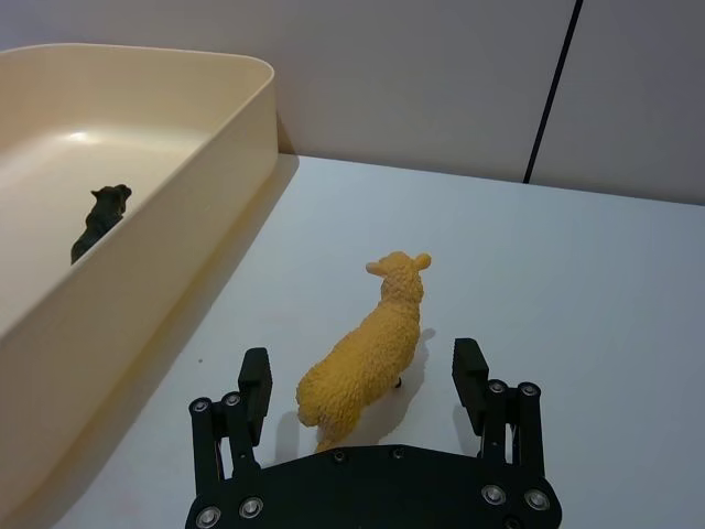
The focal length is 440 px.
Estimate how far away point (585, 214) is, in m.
0.316
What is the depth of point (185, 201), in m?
0.228
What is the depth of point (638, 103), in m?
0.290
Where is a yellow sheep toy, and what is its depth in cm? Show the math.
Position in the image: (369, 346)
Opposite edges: (320, 432), (423, 254)
Apparent size = √((423 − 320)² + (432 − 254)²) = 206 px
True size ≈ 8.8 cm
Distance = focal length × true size ÷ apparent size = 440 × 8.8 ÷ 206 = 18.8 cm
